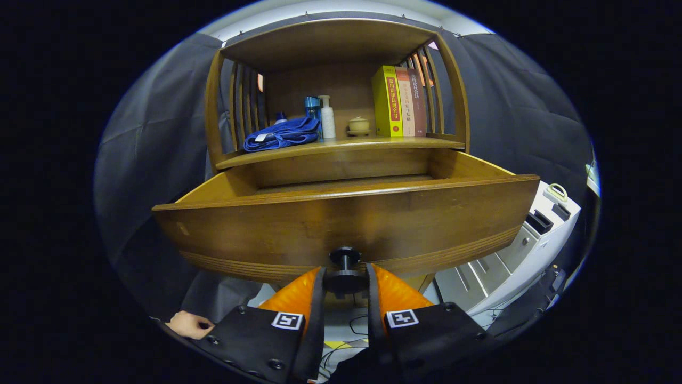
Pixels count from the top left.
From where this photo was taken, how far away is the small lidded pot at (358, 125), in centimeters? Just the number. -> 52
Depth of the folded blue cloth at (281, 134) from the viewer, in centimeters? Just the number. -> 36
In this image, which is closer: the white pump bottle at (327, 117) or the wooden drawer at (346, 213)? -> wooden drawer
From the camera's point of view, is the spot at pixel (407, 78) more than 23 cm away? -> yes
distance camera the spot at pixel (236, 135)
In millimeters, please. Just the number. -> 364
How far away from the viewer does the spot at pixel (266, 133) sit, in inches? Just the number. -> 15
